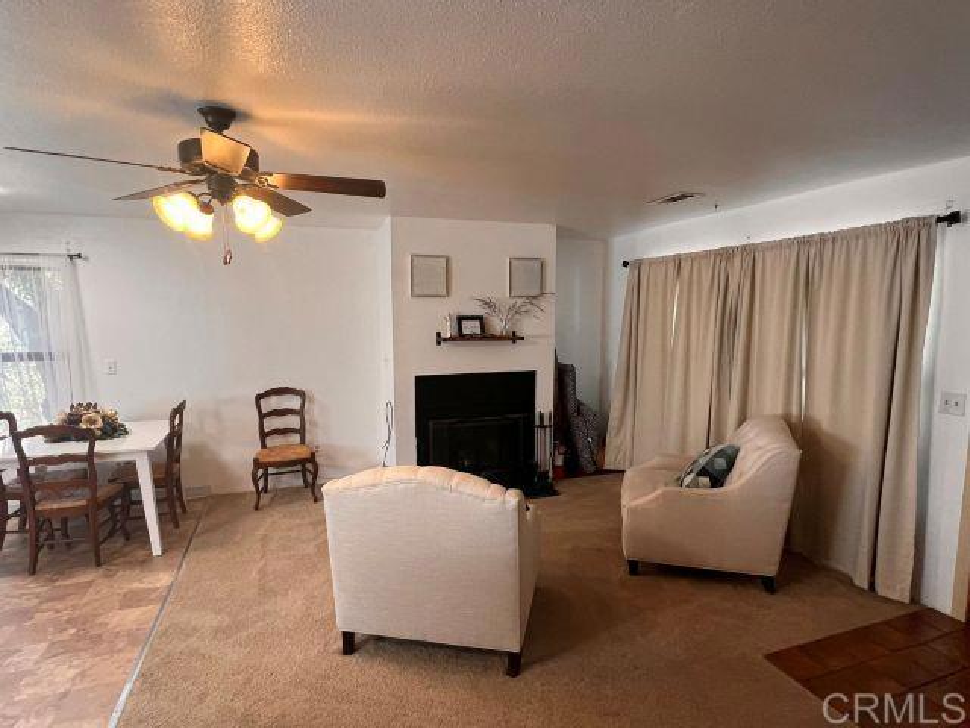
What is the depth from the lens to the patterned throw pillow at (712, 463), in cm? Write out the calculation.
Opposite edges: (679, 484), (738, 447)
Real span across the view: about 44.1 cm
Span in the image = sqrt((738 - 679)^2 + (484 - 447)^2) = 70 px
Focal length: about 500 px
Distance from the camera = focal length * real span / span in the image = 500 * 44.1 / 70 = 315.0 cm
